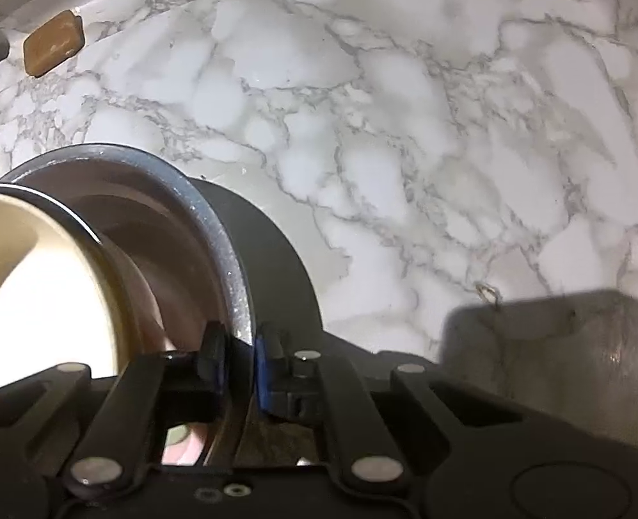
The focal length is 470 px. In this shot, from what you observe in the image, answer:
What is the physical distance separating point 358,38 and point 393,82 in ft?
0.13

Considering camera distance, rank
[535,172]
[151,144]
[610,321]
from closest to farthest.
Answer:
[610,321] → [535,172] → [151,144]

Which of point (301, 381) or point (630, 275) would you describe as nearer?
point (301, 381)

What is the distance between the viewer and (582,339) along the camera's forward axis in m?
0.18

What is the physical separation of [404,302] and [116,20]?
293 millimetres

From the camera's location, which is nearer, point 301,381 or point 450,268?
point 301,381

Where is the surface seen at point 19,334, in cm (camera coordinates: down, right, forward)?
(3.0, -11.0, 15.2)

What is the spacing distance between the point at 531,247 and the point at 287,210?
0.12m

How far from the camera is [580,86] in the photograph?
0.728 feet

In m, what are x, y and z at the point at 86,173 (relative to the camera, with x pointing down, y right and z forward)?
(-0.031, -0.086, 0.160)

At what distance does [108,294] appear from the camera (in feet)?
0.40

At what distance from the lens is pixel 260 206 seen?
0.23 m

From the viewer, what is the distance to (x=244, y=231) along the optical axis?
22.7cm

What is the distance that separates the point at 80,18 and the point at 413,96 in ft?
0.91

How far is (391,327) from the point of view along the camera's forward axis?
0.20m

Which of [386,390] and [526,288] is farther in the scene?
[526,288]

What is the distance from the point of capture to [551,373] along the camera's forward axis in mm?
183

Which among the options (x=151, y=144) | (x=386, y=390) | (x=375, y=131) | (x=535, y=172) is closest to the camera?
(x=386, y=390)

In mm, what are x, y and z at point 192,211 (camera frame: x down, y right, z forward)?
(-15, -39, 145)

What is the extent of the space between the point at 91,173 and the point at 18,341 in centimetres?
7.0

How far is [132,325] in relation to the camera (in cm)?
12.4

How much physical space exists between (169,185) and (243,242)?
78 millimetres

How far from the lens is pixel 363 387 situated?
0.284 feet
